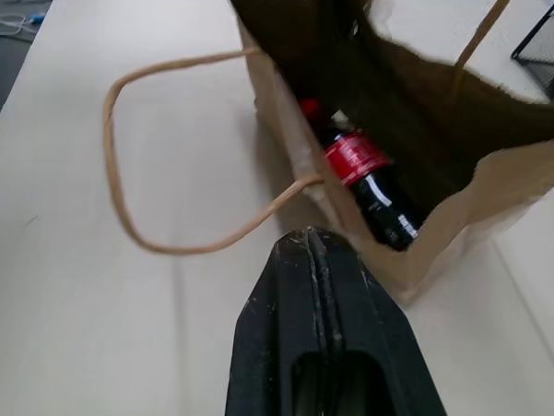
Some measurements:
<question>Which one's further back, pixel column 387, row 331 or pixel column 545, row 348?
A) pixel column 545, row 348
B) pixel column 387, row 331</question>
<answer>A</answer>
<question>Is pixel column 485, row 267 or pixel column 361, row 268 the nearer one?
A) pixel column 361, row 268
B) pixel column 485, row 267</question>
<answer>A</answer>
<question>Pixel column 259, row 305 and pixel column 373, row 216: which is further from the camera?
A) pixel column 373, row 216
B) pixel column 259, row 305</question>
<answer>A</answer>
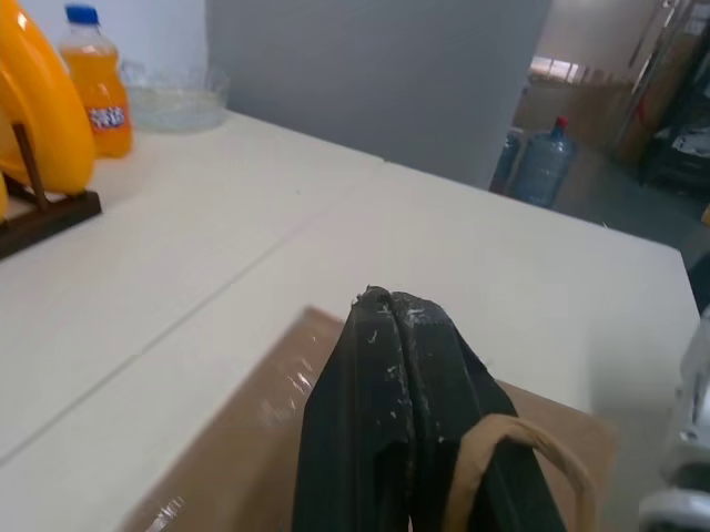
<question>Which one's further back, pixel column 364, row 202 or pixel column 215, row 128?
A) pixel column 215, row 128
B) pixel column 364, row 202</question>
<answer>A</answer>
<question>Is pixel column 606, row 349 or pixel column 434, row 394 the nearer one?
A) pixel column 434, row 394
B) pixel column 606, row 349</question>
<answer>A</answer>
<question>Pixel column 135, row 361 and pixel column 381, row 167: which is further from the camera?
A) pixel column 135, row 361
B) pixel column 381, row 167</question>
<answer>B</answer>
